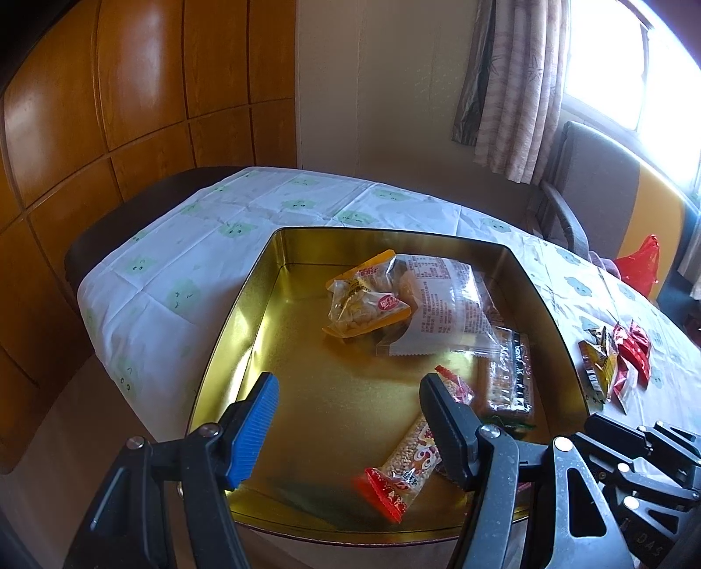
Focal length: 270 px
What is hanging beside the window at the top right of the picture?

It is a patterned curtain.

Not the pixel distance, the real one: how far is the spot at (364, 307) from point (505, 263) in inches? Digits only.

7.5

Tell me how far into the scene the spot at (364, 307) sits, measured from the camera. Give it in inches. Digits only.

8.8

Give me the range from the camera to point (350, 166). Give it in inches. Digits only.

57.6

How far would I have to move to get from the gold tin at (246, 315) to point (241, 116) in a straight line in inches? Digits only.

52.7

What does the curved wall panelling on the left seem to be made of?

It seems to be made of polished brown wood.

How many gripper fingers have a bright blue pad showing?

One

